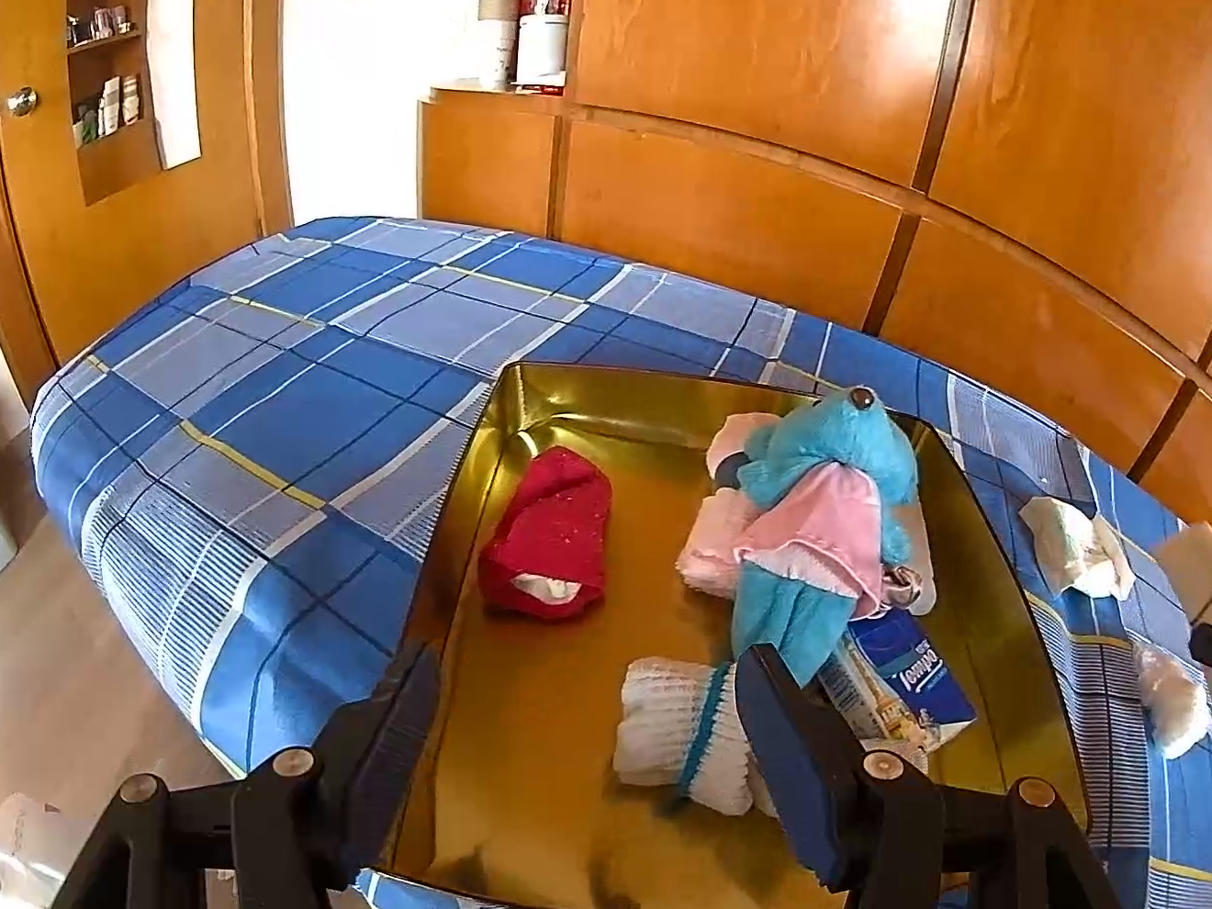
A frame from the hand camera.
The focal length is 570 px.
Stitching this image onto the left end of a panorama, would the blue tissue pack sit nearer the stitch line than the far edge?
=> Yes
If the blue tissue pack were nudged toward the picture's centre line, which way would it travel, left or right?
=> Left
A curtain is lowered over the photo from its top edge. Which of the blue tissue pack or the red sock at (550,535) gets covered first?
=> The red sock
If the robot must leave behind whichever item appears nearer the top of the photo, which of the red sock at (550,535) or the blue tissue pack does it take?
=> The blue tissue pack
